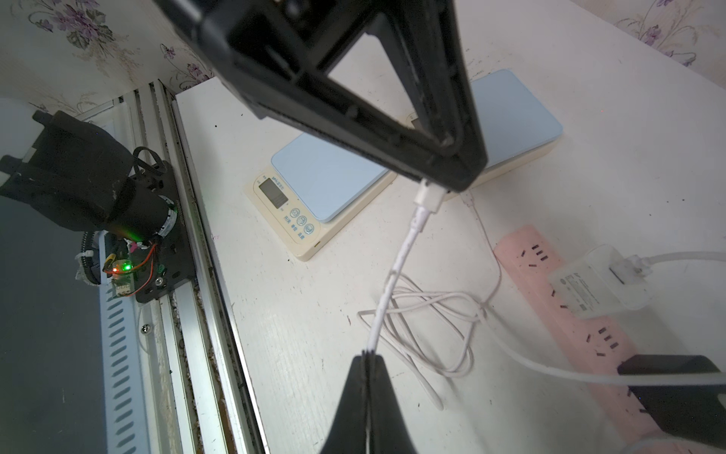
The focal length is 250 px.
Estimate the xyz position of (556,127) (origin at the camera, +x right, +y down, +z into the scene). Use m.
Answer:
(0.233, -0.111, 0.310)

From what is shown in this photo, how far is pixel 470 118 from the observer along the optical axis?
82 mm

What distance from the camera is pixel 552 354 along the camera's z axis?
0.247m

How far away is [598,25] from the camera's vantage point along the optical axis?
424mm

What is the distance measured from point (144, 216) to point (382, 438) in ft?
1.208

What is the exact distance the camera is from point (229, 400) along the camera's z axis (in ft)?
0.853

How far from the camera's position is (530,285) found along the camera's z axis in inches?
9.75

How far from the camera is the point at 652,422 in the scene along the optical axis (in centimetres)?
19.8

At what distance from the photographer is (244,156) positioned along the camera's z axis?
38.9 cm

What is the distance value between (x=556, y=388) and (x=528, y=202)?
0.185 meters

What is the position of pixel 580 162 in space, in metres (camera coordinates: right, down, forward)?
(0.276, -0.076, 0.326)

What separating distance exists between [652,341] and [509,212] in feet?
0.555

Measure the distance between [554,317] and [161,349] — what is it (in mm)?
409

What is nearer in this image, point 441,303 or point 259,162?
point 441,303

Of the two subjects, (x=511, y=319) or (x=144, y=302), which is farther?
(x=144, y=302)

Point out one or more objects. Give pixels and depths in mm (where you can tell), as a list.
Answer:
- pink power strip (526, 256): 259 mm
- white cable (396, 270)
- black charger (675, 389)
- white charger (597, 281): 195 mm
- little white plug (427, 196): 92 mm

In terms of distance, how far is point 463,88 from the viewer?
78mm

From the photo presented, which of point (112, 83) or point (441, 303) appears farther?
point (112, 83)
